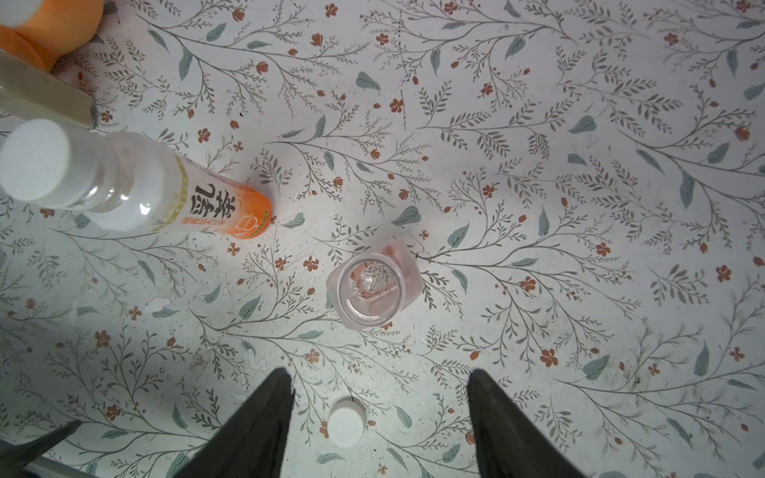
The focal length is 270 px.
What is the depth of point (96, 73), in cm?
33.9
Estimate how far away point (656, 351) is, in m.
0.288
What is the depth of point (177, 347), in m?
0.307
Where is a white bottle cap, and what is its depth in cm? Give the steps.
Location: (346, 415)
Edge pixels: (327, 421), (363, 426)
Size in the image = sqrt((363 - 327)^2 + (426 - 421)^2) = 36 px
Actual size: about 3.9 cm
Depth = focal length * actual size / size in the image = 270 * 3.9 / 36 = 29.2 cm
